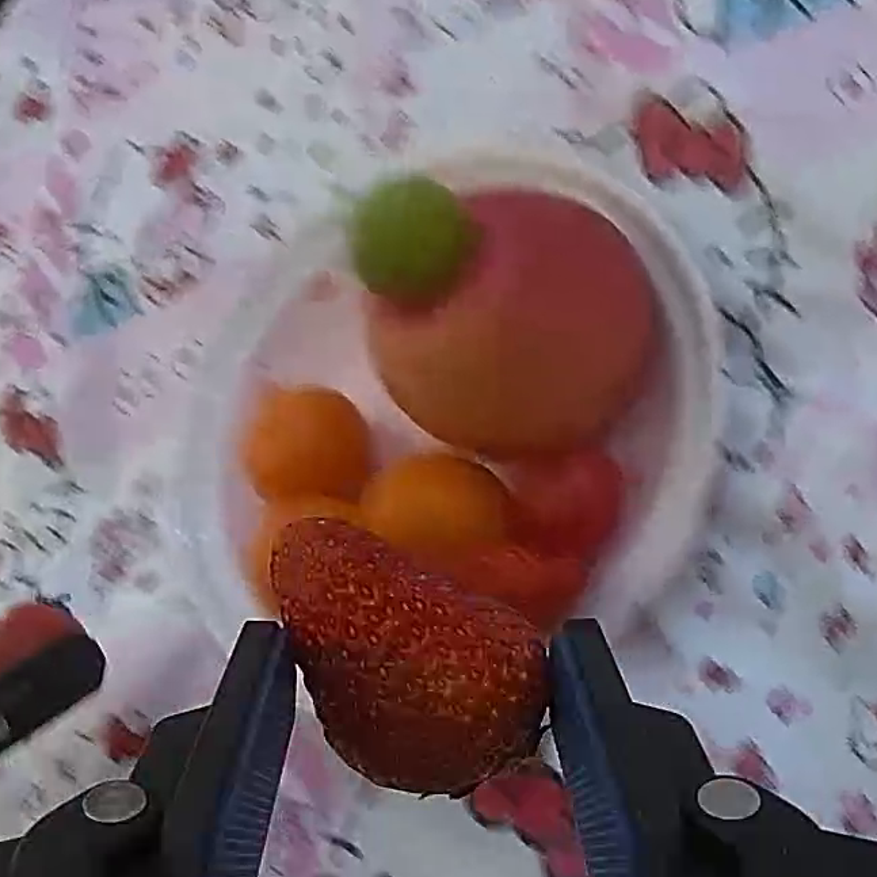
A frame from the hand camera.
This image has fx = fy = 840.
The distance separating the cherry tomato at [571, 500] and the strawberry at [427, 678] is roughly 121 mm.
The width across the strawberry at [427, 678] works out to 43 mm.
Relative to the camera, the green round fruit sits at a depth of 204 mm.
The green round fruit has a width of 31 mm.
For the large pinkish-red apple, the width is 78 mm.
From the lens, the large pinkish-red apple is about 211 mm away.
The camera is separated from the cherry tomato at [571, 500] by 227 mm.
